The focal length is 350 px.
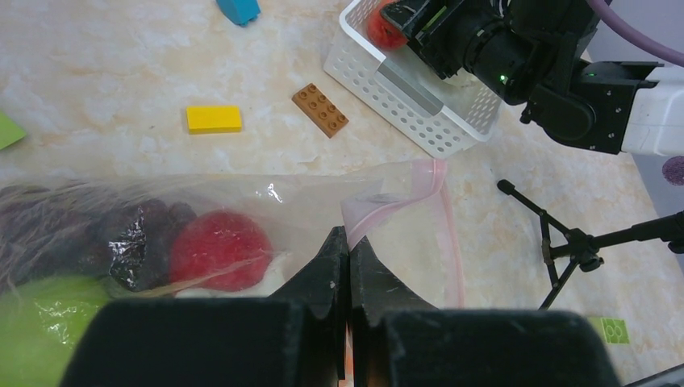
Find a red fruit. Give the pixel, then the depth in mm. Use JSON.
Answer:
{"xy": [219, 250], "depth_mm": 271}

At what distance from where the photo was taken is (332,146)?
402 millimetres

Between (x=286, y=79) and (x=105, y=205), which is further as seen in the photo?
(x=286, y=79)

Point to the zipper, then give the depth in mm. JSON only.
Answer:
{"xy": [448, 234], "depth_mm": 419}

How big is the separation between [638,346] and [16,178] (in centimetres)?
74.3

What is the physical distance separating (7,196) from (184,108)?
15.5 cm

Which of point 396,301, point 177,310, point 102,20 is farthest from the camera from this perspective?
point 102,20

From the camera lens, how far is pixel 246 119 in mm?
371

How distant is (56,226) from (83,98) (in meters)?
0.125

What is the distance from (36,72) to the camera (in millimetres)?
307

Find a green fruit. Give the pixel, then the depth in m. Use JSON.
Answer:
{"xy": [40, 322], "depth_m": 0.228}

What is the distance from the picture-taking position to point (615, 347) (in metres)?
0.468

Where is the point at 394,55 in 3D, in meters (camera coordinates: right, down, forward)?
(0.066, -0.193, 0.483)

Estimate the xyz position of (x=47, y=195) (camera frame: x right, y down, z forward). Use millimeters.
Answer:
(-236, 1, 271)

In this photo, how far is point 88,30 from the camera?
0.338 meters

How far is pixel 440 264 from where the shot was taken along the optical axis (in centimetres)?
40.4

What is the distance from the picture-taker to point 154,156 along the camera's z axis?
32.3cm

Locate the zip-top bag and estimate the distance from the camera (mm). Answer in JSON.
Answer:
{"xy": [242, 197], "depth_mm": 331}

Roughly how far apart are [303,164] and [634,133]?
29.4 cm

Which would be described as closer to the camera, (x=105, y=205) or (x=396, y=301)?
(x=396, y=301)

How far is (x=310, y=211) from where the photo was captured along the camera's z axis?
35.4 centimetres
